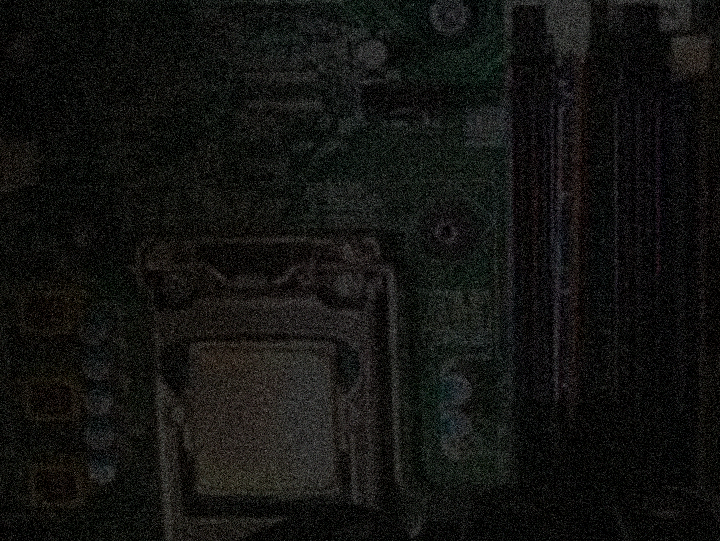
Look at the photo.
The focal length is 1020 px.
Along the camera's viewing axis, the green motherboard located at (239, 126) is 20.9 cm out.
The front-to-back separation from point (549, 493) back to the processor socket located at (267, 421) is 8.7 cm.
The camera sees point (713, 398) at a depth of 19.7 cm.
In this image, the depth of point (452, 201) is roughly 20.5 cm.
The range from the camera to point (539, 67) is 18.5 cm.
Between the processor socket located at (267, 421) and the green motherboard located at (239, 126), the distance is 6.1 cm.
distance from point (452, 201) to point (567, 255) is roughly 3.1 cm
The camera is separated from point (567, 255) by 18.4 cm.
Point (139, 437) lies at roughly 22.2 cm from the camera.
